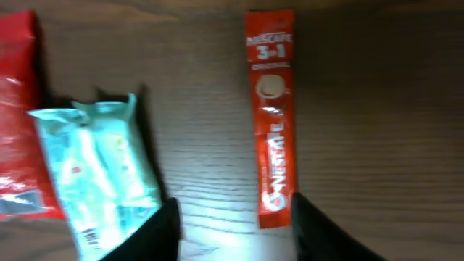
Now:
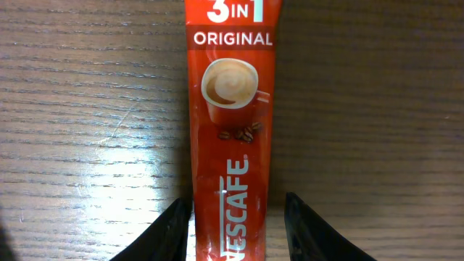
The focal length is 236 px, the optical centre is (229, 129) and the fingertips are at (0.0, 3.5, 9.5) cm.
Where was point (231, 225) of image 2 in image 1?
[276, 159]
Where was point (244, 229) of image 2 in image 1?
[284, 162]
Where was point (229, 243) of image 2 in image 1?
[275, 170]
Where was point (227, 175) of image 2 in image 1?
[272, 132]
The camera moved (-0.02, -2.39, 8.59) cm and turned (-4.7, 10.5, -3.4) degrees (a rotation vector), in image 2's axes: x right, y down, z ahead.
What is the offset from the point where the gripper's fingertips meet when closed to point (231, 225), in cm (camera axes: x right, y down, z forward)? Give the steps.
In image 1: (276, 159)
Lens distortion: small
Corrected for the turn = (276, 159) rotated by (4.7, -10.5, 3.4) degrees = (231, 140)
Disparity in y = 140 - 225 = -85 px
Pixels from centre = 140 - 129 = 11 px
Depth = (focal length × move down - pixels from centre × move ahead) / disparity = (236 × (-2.39) - 11 × 8.59) / (-85) = (-564.04 - 94.49) / (-85) = -658.53 / (-85) = 7.7 cm
Right of the camera = (x - centre x) × depth / focal length = (231 - 229) × 7.7 / 236 = 0.1 cm
Down from the camera = (y - centre y) × depth / focal length = (225 - 129) × 7.7 / 236 = 3.1 cm
Offset = (right, down, depth) - fingertips = (0.1, 3.1, 7.7) - (0.0, 3.5, 9.5) = (0.1, -0.4, -1.8) cm
Between the fingers? maybe
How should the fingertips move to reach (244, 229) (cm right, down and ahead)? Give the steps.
In image 1: (284, 162)
Lens distortion: small
Corrected for the turn = (284, 162) rotated by (4.7, -10.5, 3.4) degrees = (238, 144)
Disparity in y = 144 - 229 = -85 px
Pixels from centre = 144 - 129 = 15 px
Depth = (focal length × move down - pixels from centre × move ahead) / disparity = (236 × (-2.39) - 15 × 8.59) / (-85) = (-564.04 - 128.85) / (-85) = -692.89 / (-85) = 8.2 cm
Right of the camera = (x - centre x) × depth / focal length = (244 - 229) × 8.2 / 236 = 0.5 cm
Down from the camera = (y - centre y) × depth / focal length = (229 - 129) × 8.2 / 236 = 3.5 cm
Offset = (right, down, depth) - fingertips = (0.5, 3.5, 8.2) - (0.0, 3.5, 9.5) = (0.5, 0.0, -1.3) cm
Between the fingers? yes
